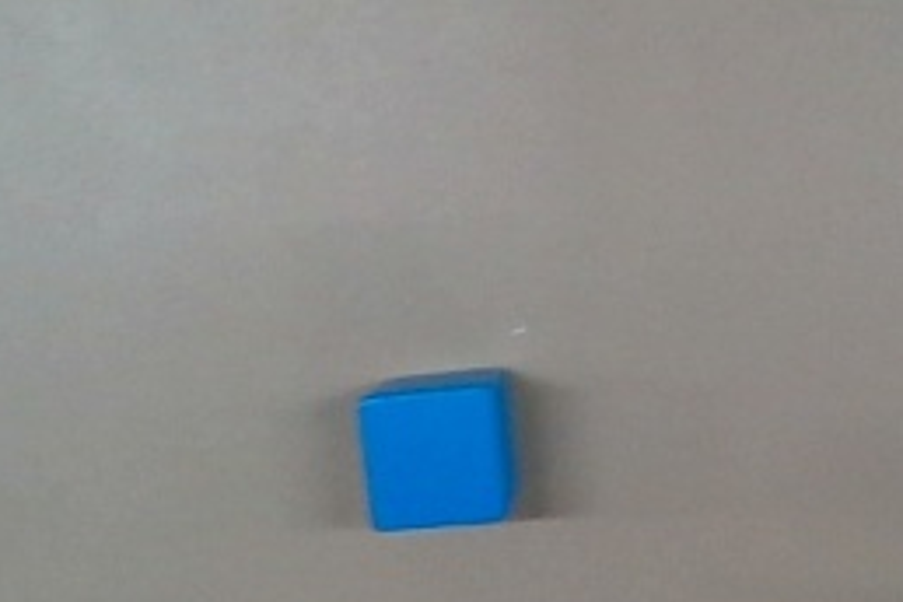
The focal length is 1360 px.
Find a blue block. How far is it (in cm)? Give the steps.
Position in the image: (432, 428)
Endpoints: (360, 456), (514, 444)
Size in the image = √((514 − 360)² + (456 − 444)²) = 154 px
Actual size ≈ 5.5 cm
Distance from the camera = focal length × actual size / size in the image = 1360 × 5.5 / 154 = 48.6 cm
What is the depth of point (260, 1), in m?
0.518
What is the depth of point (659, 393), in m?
0.527
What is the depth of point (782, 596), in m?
0.532
